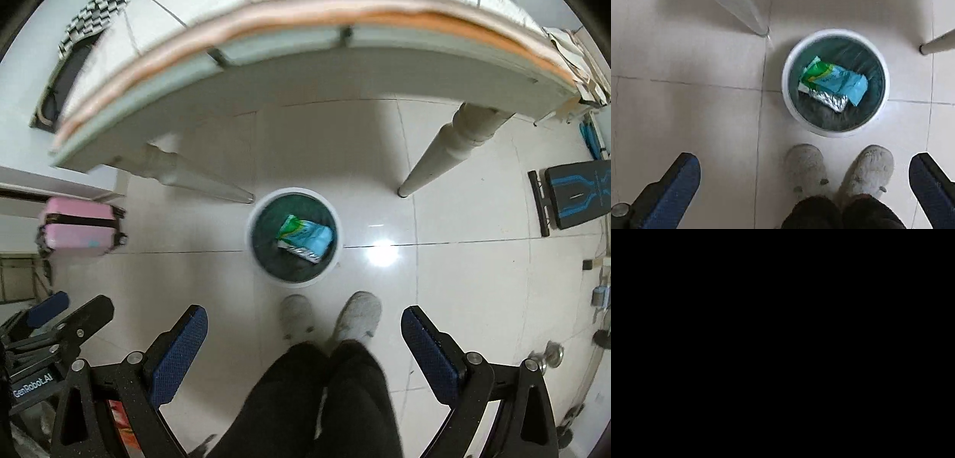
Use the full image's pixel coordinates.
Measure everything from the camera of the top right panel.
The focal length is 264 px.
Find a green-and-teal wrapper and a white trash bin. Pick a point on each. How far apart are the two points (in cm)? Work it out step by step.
Green-and-teal wrapper: pixel (833, 77), depth: about 72.4 cm
White trash bin: pixel (790, 88), depth: about 66.7 cm
Difference across the image: about 11.7 cm
Depth difference = 72.4 - 66.7 = 5.7 cm
Straight-line distance = sqrt(difference across the image^2 + depth difference^2) = sqrt(11.7^2 + 5.7^2) = 13.0 cm
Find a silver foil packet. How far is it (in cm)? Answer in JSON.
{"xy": [828, 100], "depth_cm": 72.1}
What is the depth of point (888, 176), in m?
0.84
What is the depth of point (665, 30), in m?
0.90
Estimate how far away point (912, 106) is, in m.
0.89
